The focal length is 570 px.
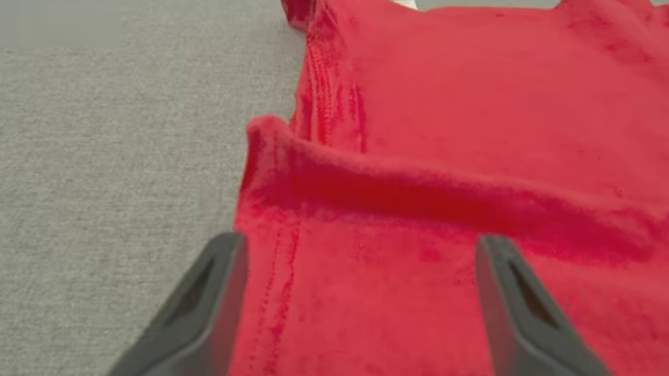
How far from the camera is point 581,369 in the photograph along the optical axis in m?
0.073

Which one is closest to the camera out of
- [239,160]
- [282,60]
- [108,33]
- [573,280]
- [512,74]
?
[573,280]

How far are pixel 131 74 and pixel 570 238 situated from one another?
0.206m

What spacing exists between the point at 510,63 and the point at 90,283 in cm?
19.6

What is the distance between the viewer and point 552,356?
76 mm

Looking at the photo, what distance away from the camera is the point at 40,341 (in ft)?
0.519

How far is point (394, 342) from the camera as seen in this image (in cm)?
14.4

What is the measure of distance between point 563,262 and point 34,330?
0.512 feet

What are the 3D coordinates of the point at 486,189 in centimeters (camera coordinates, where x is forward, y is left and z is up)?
(16.9, -4.6, 0.0)

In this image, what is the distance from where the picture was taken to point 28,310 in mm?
167

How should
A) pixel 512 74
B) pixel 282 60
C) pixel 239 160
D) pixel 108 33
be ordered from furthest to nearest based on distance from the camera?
pixel 108 33
pixel 282 60
pixel 512 74
pixel 239 160

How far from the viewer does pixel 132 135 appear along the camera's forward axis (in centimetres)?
23.0

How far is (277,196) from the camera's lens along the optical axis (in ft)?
0.572

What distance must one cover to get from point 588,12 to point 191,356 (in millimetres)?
279

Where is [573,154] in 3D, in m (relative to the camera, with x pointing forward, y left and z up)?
(0.208, -0.088, 0.013)

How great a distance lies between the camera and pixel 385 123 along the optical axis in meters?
0.220

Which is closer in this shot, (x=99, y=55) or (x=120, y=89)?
(x=120, y=89)

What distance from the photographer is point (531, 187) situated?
171 mm

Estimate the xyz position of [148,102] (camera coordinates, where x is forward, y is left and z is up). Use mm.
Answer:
(250, 81, 38)

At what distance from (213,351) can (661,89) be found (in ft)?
0.760

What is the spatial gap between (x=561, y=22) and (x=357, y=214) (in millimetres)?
184

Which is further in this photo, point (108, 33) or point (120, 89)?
point (108, 33)

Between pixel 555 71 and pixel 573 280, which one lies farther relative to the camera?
pixel 555 71
